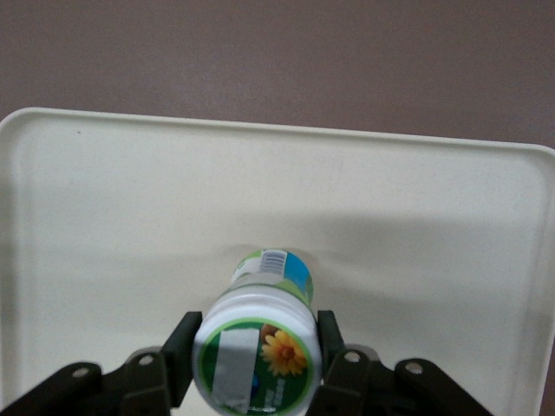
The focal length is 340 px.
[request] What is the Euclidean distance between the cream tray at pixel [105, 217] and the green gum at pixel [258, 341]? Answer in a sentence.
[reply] A string stretched from the cream tray at pixel [105, 217] to the green gum at pixel [258, 341] would measure 0.168 metres.
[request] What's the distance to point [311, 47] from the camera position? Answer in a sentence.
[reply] Point [311, 47] has a depth from the camera of 0.220 metres.
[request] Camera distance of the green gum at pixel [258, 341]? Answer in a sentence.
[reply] The camera is separated from the green gum at pixel [258, 341] by 0.132 metres.
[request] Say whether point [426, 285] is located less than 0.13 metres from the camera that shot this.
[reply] No.
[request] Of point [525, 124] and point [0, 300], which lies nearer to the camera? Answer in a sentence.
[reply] Of point [525, 124] and point [0, 300], nearest the camera position is point [525, 124].
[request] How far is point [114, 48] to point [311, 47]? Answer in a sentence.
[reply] The vector from point [114, 48] to point [311, 47] has a length of 0.136 metres.
